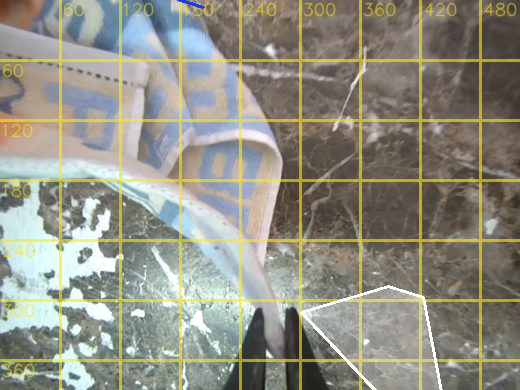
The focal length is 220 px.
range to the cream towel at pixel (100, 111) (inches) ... 5.3
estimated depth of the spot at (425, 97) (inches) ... 5.6
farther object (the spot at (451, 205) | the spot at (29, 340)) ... spot at (29, 340)
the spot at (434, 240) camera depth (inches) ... 5.8
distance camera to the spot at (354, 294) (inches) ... 6.2
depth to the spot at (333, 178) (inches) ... 6.0
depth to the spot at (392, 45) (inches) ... 5.6
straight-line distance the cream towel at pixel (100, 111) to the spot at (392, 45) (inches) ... 7.4
